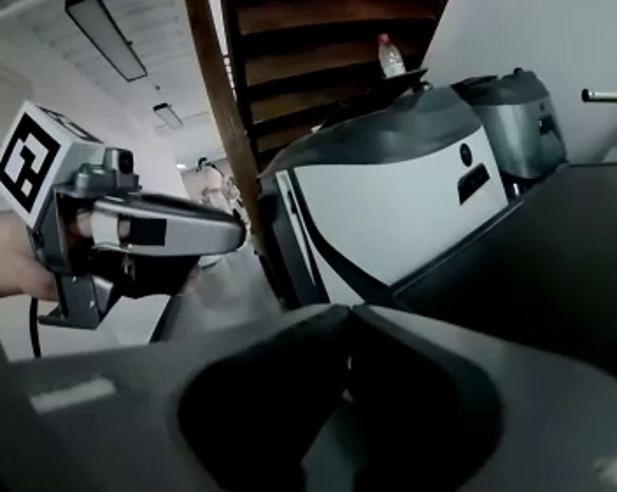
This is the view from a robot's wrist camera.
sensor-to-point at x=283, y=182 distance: 690mm
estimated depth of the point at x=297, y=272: 911mm
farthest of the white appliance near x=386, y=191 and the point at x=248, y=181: The point at x=248, y=181
